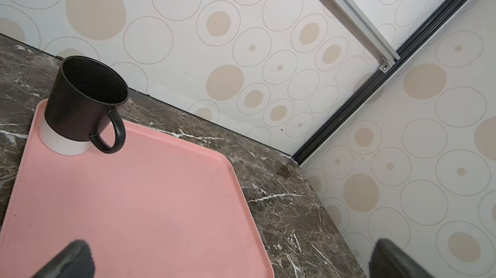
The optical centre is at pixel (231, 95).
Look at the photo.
[request] The camera defines the axes x right, y down, z forward. What's the position of the handle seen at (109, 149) relative to it in cm?
[reply] (-15.4, 6.2, 35.8)
[request] Find the matte black tapered mug in the camera frame (x right, y down, z forward) and report its coordinates in cm.
[reply] (-17.8, 2.6, 34.2)
